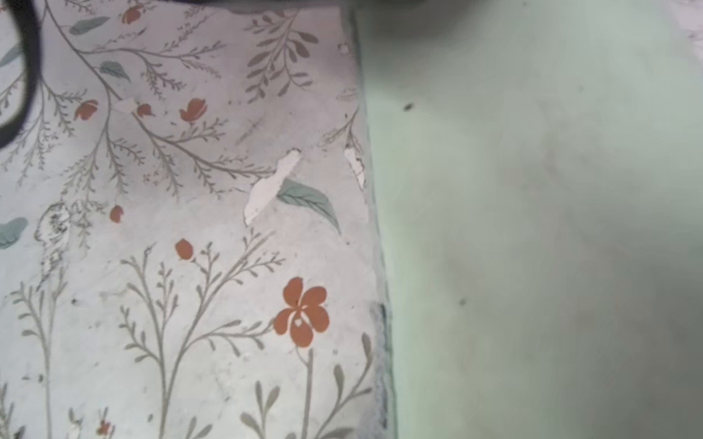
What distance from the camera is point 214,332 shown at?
0.124 meters

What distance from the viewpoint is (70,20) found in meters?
0.223

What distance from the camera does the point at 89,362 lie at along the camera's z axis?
0.426ft

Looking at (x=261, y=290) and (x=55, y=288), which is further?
(x=55, y=288)

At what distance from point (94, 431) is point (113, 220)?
71mm

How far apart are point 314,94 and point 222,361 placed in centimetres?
9.8

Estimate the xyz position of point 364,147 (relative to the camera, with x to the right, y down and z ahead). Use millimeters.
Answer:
(5, -24, 140)

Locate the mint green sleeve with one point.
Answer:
[570, 269]

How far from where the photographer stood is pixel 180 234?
0.143m

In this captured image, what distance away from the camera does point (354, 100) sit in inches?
5.93

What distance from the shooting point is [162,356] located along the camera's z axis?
0.124 metres

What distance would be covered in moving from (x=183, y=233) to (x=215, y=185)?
2.0cm

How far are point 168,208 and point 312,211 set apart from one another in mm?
58

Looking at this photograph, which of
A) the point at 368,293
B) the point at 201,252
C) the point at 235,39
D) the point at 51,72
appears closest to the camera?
the point at 368,293

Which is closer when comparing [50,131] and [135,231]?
[135,231]

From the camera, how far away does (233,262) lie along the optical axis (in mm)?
133

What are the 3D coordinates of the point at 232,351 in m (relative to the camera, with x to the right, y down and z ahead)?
(-0.037, 0.038, 0.119)

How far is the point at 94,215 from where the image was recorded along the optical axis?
157 mm
